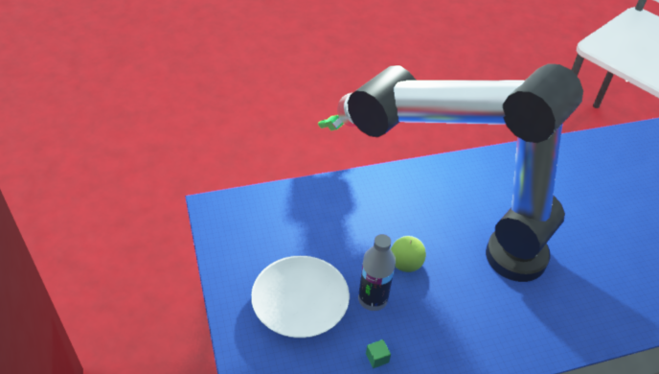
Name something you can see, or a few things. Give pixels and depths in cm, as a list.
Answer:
- cube [377,354]: 115.1 cm
- bowl [300,296]: 126.1 cm
- bottle [376,274]: 116.7 cm

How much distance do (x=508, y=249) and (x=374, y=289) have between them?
0.287 meters

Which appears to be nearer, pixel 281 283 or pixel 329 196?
pixel 281 283

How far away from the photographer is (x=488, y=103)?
1.109 meters

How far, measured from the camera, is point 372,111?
3.908ft

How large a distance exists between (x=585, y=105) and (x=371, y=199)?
1.654m

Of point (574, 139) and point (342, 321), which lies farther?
point (574, 139)

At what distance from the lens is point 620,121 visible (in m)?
2.663

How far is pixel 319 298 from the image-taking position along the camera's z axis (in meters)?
1.259

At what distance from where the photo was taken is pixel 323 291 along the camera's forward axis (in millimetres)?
1269

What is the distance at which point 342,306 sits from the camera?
48.12 inches

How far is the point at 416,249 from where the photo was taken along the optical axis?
1.276 m

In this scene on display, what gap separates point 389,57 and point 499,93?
183.3 cm

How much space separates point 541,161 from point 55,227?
161.7 centimetres

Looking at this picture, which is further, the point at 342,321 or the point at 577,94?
the point at 342,321

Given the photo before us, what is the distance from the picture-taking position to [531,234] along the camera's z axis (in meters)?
1.214

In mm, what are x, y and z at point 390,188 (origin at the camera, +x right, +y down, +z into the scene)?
(137, 3, 1475)

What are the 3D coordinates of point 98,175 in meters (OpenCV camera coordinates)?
(-0.800, -0.038, 2.313)
